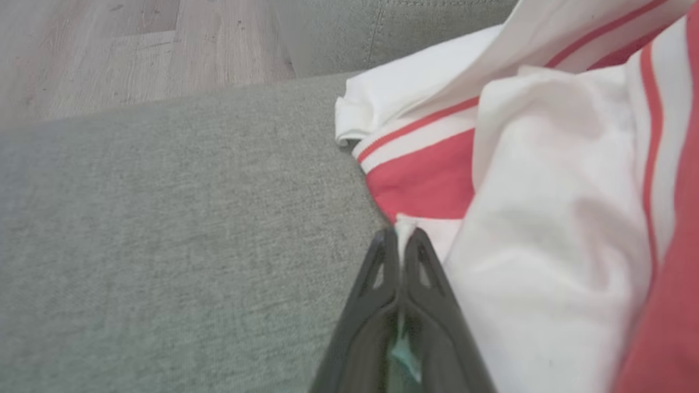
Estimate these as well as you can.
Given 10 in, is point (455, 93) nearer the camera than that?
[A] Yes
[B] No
[A] Yes

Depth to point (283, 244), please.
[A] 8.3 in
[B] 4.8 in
[B] 4.8 in

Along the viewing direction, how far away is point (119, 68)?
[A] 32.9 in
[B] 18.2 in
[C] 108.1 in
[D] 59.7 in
[A] 32.9 in

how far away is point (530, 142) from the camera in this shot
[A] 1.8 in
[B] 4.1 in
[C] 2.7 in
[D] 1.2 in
[B] 4.1 in

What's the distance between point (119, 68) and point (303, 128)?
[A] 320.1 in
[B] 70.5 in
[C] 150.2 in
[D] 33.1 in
[D] 33.1 in

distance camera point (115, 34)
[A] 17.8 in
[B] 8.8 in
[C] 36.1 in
[C] 36.1 in

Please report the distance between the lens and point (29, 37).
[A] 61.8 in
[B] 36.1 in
[B] 36.1 in

